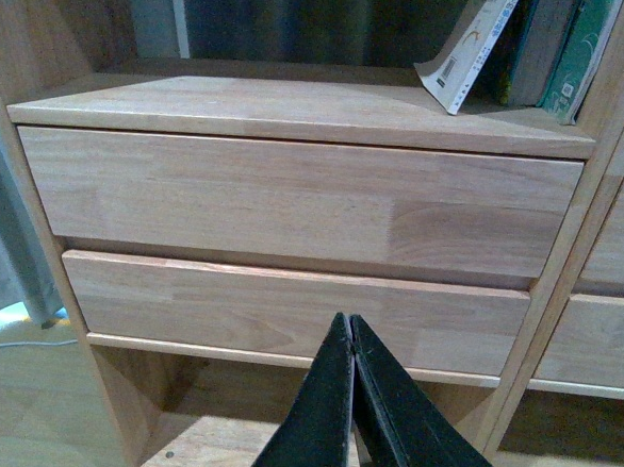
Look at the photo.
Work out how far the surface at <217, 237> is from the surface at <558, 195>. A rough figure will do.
0.34 meters

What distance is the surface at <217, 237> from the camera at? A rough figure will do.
0.46 meters

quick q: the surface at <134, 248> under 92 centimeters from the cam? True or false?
true

